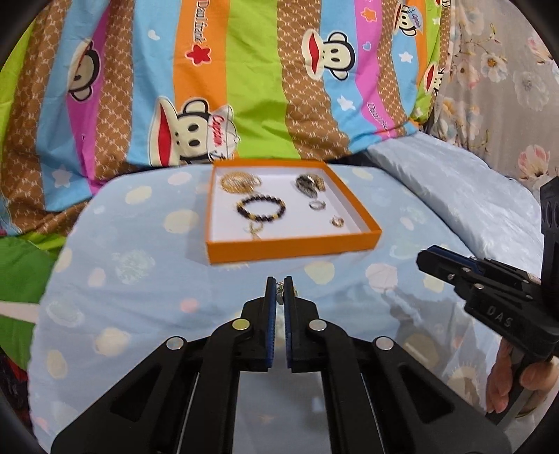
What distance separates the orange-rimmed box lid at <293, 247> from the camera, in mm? 232 mm.
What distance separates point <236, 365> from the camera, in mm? 64 mm.
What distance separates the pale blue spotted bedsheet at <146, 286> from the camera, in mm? 191 mm.
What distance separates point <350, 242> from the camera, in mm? 247 mm.
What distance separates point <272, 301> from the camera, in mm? 98 mm.
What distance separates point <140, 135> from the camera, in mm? 390 mm.
